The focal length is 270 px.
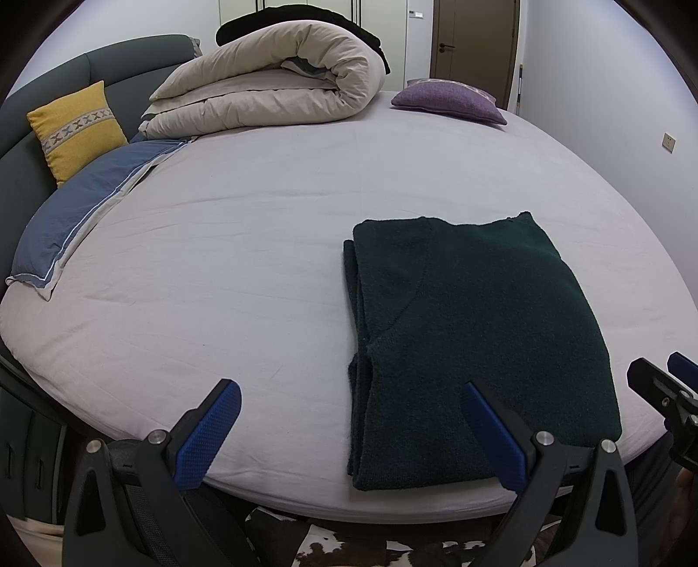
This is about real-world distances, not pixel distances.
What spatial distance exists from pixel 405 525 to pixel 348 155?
21.75 inches

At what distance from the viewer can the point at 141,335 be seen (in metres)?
0.22

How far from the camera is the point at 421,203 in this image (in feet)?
1.16

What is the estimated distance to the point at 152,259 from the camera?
0.30 meters

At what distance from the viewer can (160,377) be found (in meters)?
0.19

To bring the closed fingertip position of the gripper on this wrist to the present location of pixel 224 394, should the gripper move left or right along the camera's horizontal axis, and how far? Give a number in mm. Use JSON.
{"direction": "left", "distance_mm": 48}

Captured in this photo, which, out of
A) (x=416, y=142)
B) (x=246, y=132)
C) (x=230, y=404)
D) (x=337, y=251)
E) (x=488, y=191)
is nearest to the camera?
(x=230, y=404)

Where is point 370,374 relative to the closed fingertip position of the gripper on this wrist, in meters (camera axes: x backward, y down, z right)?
(-0.031, 0.011, 0.013)

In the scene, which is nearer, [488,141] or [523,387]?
[523,387]

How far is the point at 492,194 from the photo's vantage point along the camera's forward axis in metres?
0.38

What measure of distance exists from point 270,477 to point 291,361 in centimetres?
9.3

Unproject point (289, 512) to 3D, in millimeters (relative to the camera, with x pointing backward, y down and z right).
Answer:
(-150, 159, -45)

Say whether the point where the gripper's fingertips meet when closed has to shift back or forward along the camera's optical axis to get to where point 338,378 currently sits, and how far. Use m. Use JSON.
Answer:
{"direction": "forward", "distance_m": 0.066}

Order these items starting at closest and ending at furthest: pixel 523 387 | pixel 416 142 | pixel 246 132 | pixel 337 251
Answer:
pixel 523 387 < pixel 337 251 < pixel 416 142 < pixel 246 132

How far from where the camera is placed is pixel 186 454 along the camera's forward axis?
2.32 inches

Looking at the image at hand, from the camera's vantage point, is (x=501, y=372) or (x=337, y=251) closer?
(x=501, y=372)

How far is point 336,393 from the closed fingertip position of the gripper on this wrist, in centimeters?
6.9

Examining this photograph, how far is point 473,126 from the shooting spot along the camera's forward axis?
67.0 cm

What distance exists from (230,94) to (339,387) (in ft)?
2.95

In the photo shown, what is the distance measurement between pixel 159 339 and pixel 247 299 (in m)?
0.10

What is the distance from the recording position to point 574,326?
0.17 m

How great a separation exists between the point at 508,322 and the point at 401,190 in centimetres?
27.0

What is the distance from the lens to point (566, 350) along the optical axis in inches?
6.13

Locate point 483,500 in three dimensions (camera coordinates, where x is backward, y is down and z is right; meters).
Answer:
(-0.128, 0.137, 0.092)

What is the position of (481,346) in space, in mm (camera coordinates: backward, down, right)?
(-171, 32, 93)

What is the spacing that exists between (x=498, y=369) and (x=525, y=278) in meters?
0.10
